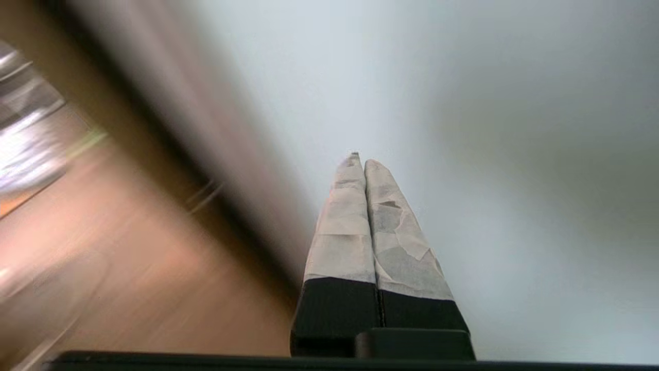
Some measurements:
What's the camera depth reading for the spot at (238, 334), in cm? No need to be exact.
98cm
The spot at (279, 337) is how far from the camera, in cm? No need to be exact.
94cm
State how much farther from the camera the spot at (123, 331) is than the spot at (248, 332). (in cm) No need to be exact.
16cm
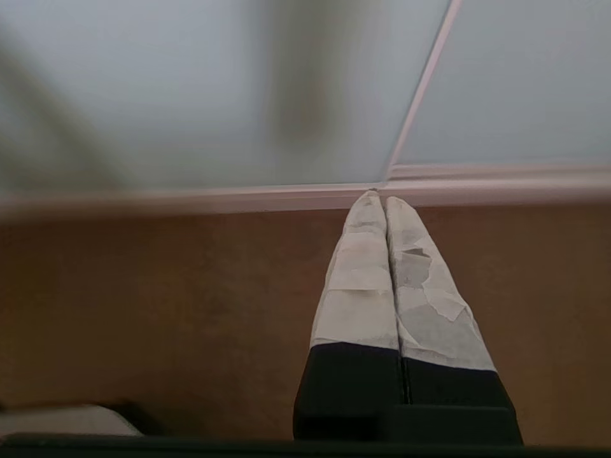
What's the camera depth reading for the spot at (31, 279), in cm? No need to be exact.
81cm
The spot at (383, 41) is how far from the camera, in cm? No need to be exact.
49cm
State how much farther from the camera the spot at (163, 284) is than the spot at (133, 33). (in cm) No need to be exact.
34cm
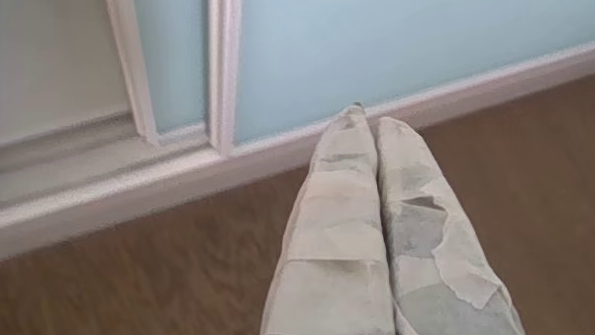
What's the camera depth reading for the spot at (174, 62), in cm? No need to be exact.
60cm
The spot at (121, 175) is how far from the camera, in cm? No need to be exact.
71cm
State how much farther from the camera the spot at (517, 92) is than the spot at (202, 256). (in cm) No need to be exact.
14cm
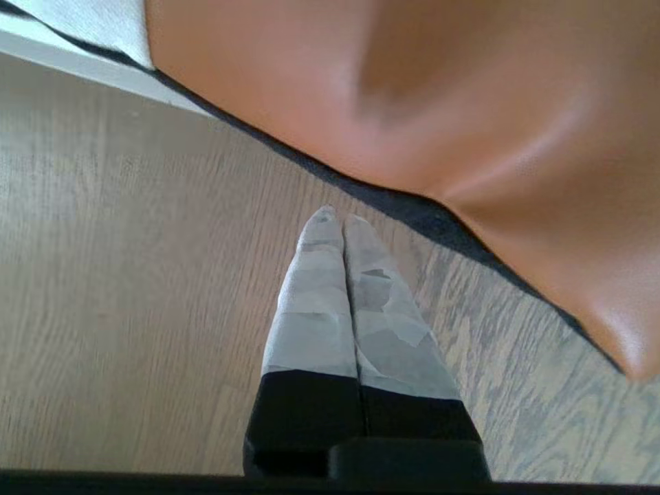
What's the camera depth reading for the spot at (152, 111), in cm? No need to be exact.
30cm
The spot at (128, 207) is how far from the camera, in cm? No need to be exact.
33cm
